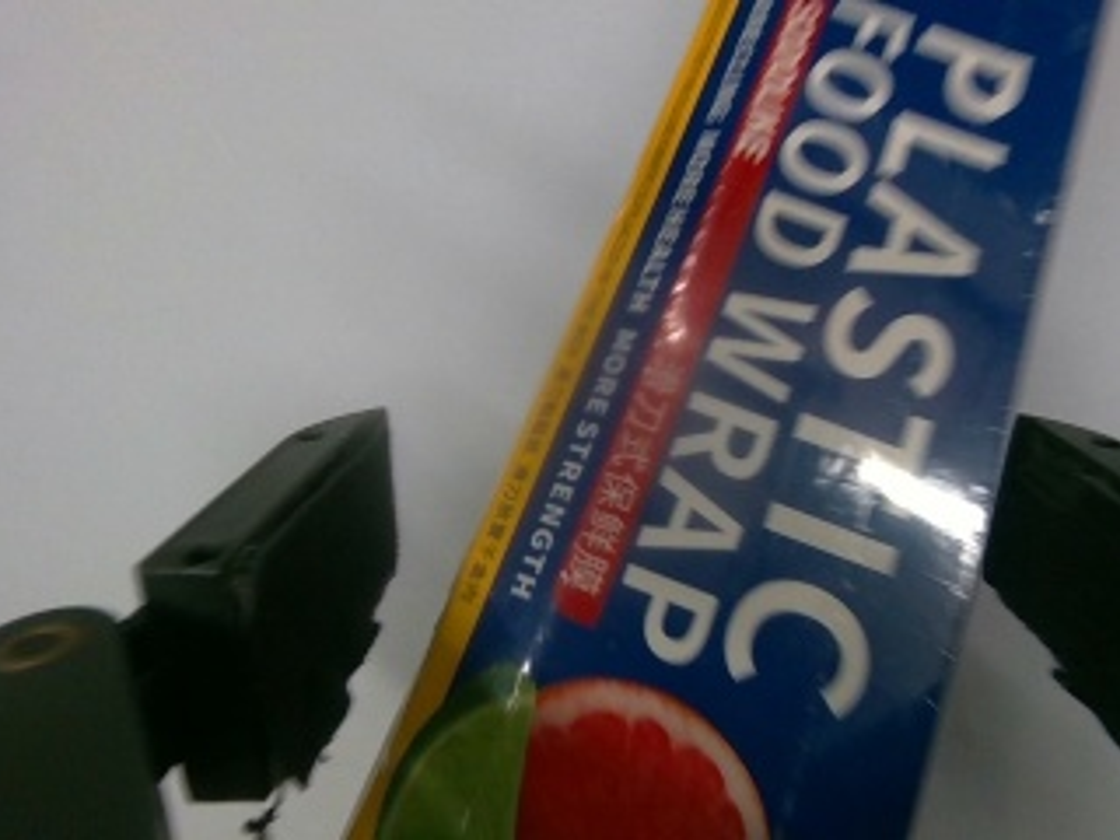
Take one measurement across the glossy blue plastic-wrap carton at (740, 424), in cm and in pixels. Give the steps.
True size ≈ 4.8 cm
Endpoints: (551, 372), (993, 494)
Size in pixels = √((993 − 551)² + (494 − 372)²) = 459 px
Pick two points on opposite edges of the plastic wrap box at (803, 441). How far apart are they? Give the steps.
True size ≈ 4.9 cm
Endpoints: (549, 371), (991, 494)
Size in pixels = √((991 − 549)² + (494 − 371)²) = 459 px
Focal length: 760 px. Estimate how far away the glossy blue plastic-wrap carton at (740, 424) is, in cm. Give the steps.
Depth = focal length × true size / size in pixels = 760 × 4.8 / 459 = 7.9 cm
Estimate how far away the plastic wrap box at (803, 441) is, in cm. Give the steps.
Depth = focal length × true size / size in pixels = 760 × 4.9 / 459 = 8.1 cm
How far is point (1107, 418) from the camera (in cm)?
13.8
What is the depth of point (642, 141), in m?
0.162
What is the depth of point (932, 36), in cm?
9.4
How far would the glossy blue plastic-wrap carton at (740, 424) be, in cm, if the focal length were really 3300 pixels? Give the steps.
Depth = focal length × true size / size in pixels = 3300 × 4.8 / 459 = 34.5 cm
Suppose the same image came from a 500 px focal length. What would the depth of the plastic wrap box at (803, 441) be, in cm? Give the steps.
Depth = focal length × true size / size in pixels = 500 × 4.9 / 459 = 5.3 cm
